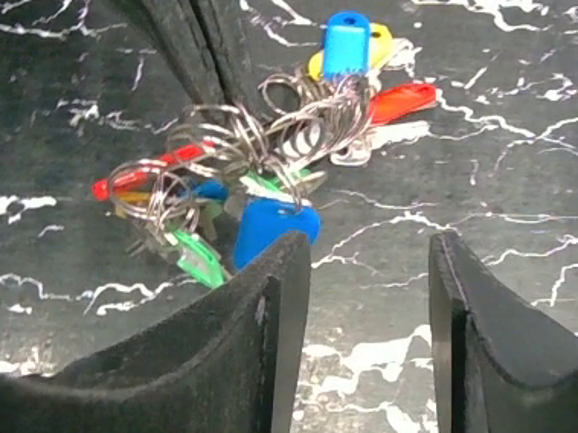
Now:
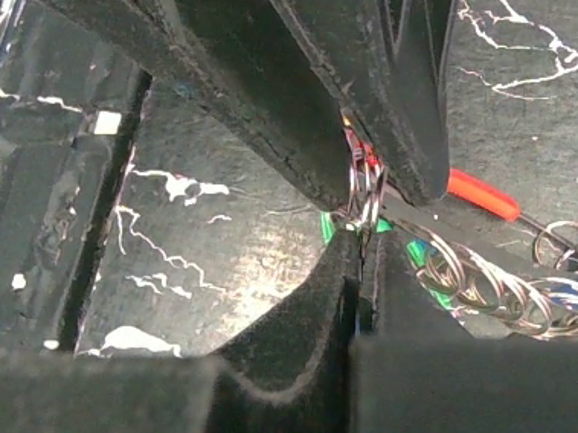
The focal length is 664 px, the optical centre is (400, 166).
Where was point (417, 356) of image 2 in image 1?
on the gripper
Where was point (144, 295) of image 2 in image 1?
out of view
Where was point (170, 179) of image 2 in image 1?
out of view
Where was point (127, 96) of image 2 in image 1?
out of view
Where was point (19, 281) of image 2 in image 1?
out of view
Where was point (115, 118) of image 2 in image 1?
out of view
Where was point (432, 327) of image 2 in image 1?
on the gripper
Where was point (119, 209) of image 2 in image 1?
out of view
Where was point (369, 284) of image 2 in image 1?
on the gripper
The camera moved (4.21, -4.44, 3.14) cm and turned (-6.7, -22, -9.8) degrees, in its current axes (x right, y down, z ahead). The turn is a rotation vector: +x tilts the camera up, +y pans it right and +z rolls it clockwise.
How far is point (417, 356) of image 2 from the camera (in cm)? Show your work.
Match in image 1: it moves with the camera, so can't triangulate
Estimated depth ≈ 3.4 cm
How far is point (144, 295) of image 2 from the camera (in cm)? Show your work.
Match in image 1: out of view, so can't triangulate
Estimated depth ≈ 26.6 cm
